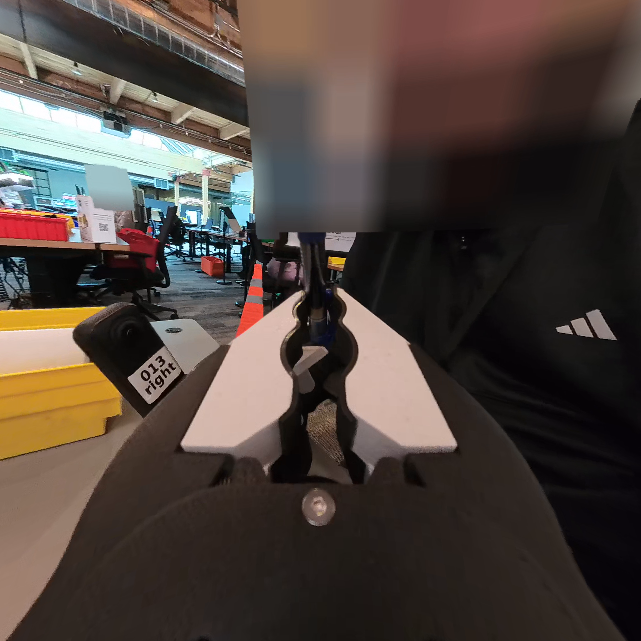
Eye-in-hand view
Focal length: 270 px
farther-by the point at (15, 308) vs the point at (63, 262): 0.42 metres
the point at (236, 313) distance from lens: 3.05 metres
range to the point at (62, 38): 2.71 metres
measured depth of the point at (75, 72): 4.70 metres
